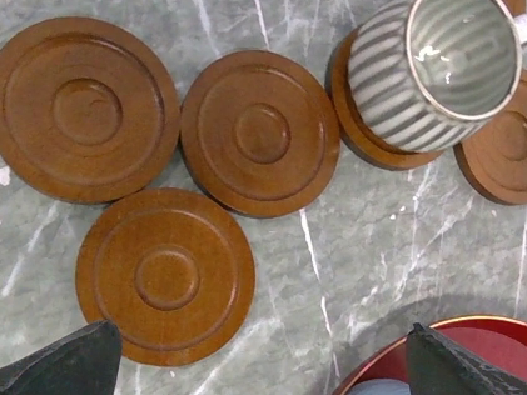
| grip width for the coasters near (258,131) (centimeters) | 10.7 |
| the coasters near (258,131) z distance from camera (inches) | 14.0 |
